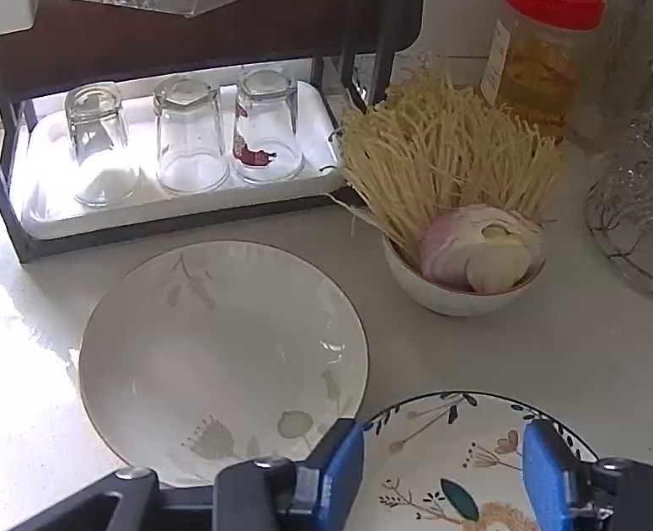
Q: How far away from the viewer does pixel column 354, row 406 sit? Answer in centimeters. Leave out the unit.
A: 37.3
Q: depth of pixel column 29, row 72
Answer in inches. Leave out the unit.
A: 17.3
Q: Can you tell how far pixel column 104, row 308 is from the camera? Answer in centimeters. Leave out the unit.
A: 40.3
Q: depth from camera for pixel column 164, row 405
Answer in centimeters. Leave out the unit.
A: 39.3
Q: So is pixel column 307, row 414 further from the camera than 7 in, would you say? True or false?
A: true
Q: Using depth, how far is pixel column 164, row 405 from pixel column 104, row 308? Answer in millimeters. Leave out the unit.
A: 75
